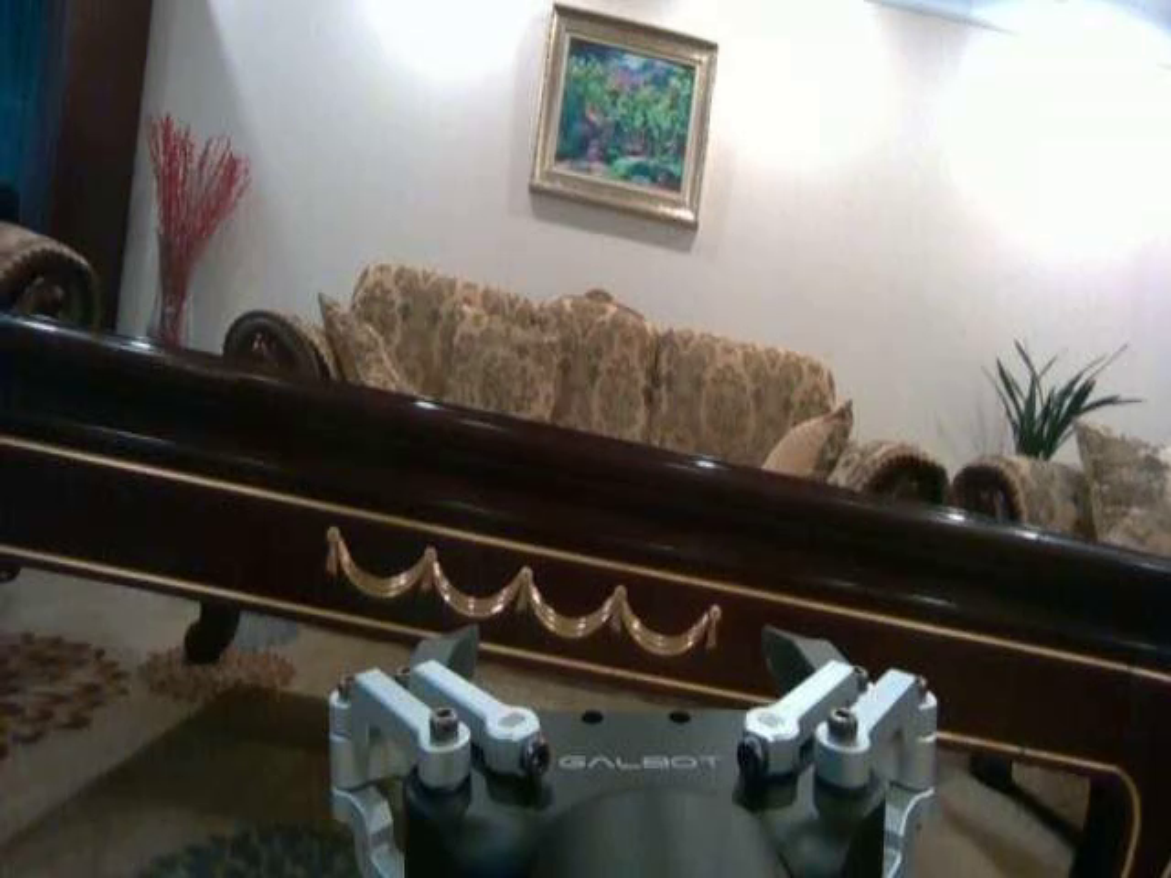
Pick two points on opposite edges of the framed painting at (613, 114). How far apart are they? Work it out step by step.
True span ~ 78.9 cm
Edge pixels: (539, 105), (708, 127)
Apparent span = sqrt((708 - 539)**2 + (127 - 105)**2) = 170 px
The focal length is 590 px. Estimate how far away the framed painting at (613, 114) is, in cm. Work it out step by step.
Distance from the camera = focal length * true span / apparent span = 590 * 78.9 / 170 = 273.8 cm
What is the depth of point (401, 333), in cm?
239.8
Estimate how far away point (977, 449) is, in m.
2.75
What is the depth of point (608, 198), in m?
2.74
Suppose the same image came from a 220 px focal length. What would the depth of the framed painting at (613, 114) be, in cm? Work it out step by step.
Distance from the camera = focal length * true span / apparent span = 220 * 78.9 / 170 = 102.1 cm
